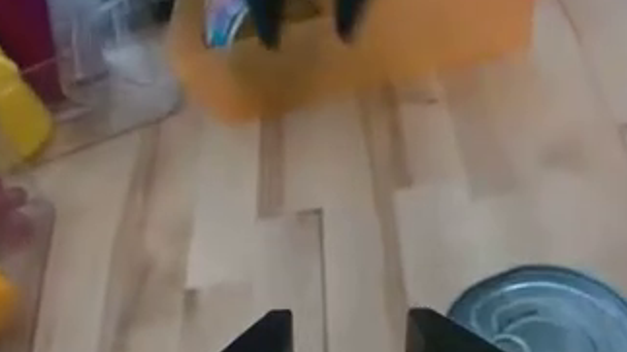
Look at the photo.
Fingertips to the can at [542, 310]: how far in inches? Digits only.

7.4

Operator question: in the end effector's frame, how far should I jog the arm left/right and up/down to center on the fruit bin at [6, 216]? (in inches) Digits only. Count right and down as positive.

[-8.2, 3.4]

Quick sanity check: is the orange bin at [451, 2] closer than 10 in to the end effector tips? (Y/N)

N

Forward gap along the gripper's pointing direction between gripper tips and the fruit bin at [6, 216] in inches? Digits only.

12.0

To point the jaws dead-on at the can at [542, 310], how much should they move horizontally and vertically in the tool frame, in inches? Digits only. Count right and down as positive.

[3.8, 2.8]

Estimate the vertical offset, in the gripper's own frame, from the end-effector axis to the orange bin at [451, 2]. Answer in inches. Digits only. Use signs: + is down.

-2.0

